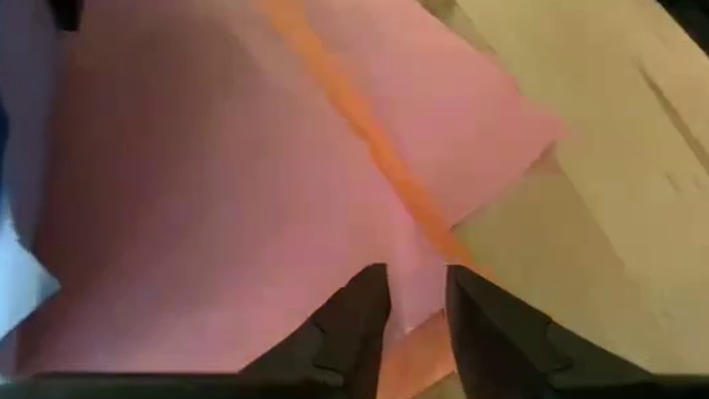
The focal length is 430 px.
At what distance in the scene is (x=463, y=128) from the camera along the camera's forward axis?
0.429 ft

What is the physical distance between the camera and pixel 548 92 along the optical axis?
130 mm

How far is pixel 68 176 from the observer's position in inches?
5.64

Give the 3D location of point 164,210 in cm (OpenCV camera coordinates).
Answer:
(-5.9, 0.4, 13.7)

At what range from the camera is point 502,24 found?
0.466 ft

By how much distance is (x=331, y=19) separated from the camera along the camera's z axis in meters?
0.152

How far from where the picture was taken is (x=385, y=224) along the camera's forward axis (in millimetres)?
123

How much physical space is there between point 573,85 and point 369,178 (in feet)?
0.226

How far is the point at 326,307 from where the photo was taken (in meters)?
0.079

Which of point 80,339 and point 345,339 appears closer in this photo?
point 345,339

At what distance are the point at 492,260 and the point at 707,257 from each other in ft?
0.174

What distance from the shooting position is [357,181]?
0.128 m

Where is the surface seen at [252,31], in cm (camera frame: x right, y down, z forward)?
(-3.6, -5.9, 15.4)

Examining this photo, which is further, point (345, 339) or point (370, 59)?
point (370, 59)

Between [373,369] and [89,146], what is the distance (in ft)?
0.400

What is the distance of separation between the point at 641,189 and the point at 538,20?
0.064 meters

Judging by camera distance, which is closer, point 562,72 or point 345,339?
point 345,339

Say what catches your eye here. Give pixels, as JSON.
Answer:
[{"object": "pink sheet", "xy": [212, 168]}]
